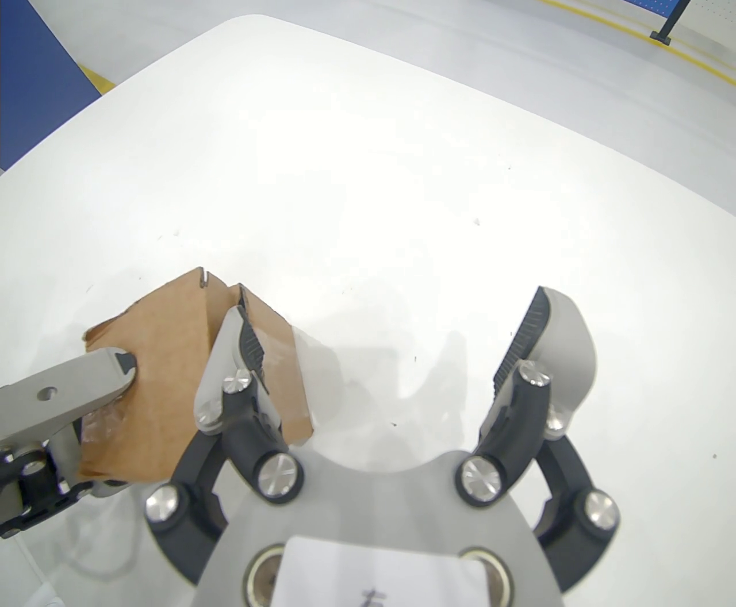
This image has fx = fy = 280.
How far away does the carton at pixel (168, 357) sit from the point where this was shot in inches?
=> About 4.4 inches from the camera.
Guess how far pixel (552, 265) is from the lens. I need it in inches.
=> Roughly 9.4 inches from the viewpoint.
What distance is there between pixel (359, 172) and the carton at pixel (168, 357) in inches?
=> My estimate is 9.3 inches.
How much further from the camera does pixel (150, 189) appear to be than pixel (430, 445) in inches?
=> The gap is 3.4 inches.
Range to pixel (407, 240) in inches?
=> Depth: 9.7 inches.
